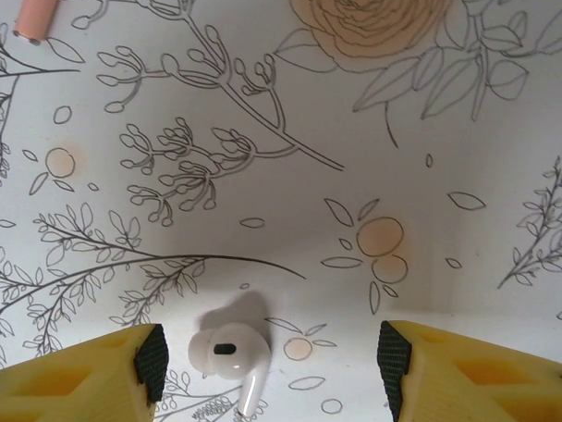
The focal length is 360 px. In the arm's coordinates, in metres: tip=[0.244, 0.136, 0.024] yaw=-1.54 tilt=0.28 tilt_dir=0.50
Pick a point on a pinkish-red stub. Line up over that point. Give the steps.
Pinkish-red stub: at (37, 7)
Where the gripper would land: (278, 312)
Gap right in the image: about -0.060 m
Gap up in the image: about 0.085 m
Image right, in the arm's axes = (cos(yaw), sin(yaw)) = (cos(-1.54), sin(-1.54)) = (0.031, -1.000)
Image up, in the arm's axes = (-sin(yaw), cos(yaw)) = (1.000, 0.031)
Move = gap right * image right + gap up * image up = -0.060 * (0.031, -1.000) + 0.085 * (1.000, 0.031) = (0.083, 0.063) m
Target = tip + move = (0.244, 0.136) + (0.083, 0.063) = (0.327, 0.199) m
Distance to move = sqrt(0.083^2 + 0.063^2) = 0.104 m
Lined up already (within 0.02 m)? 0.104 >= 0.02, so no
